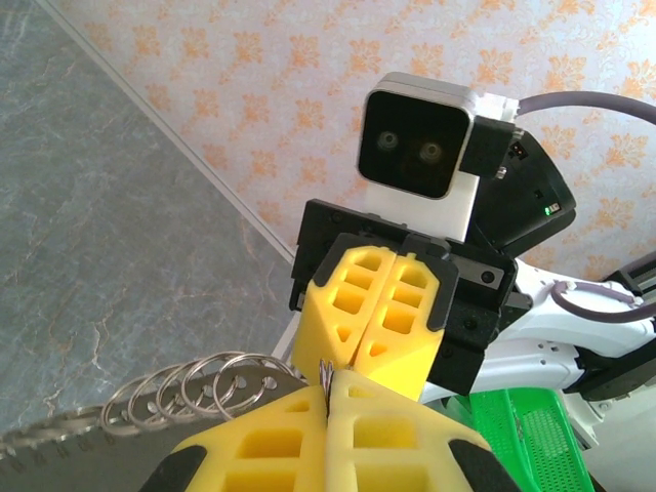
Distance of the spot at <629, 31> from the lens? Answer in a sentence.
The z-distance from the camera to the spot at <629, 31> is 51.1 cm.
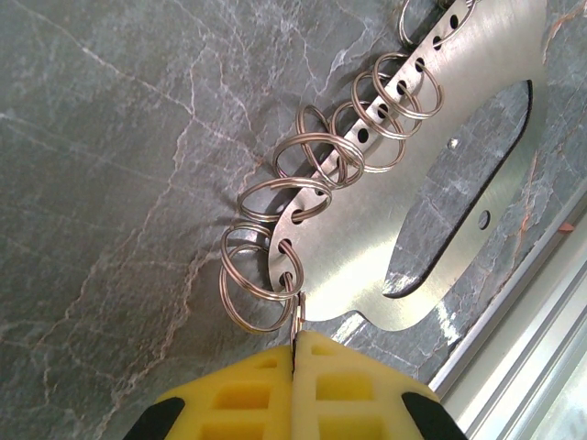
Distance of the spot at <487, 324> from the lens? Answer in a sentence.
The z-distance from the camera to the spot at <487, 324> is 16.7 cm.
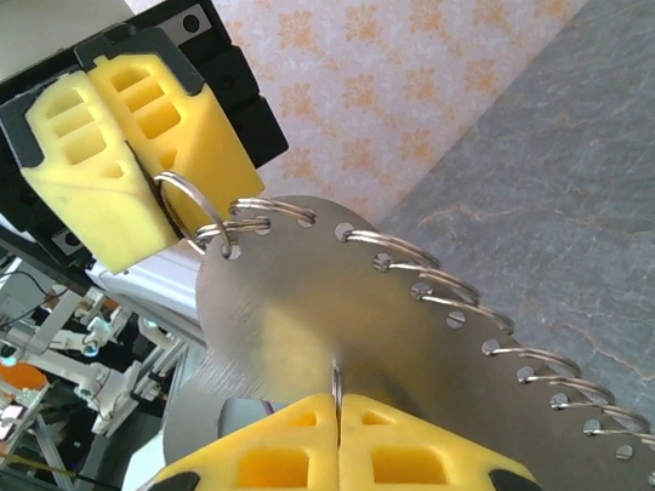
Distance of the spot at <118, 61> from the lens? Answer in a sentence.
The z-distance from the camera to the spot at <118, 61> is 13.6 cm.
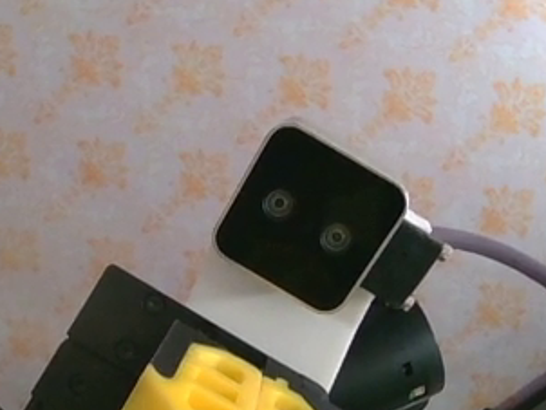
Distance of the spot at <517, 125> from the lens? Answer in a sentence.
The z-distance from the camera to the spot at <517, 125> is 66.2 cm.
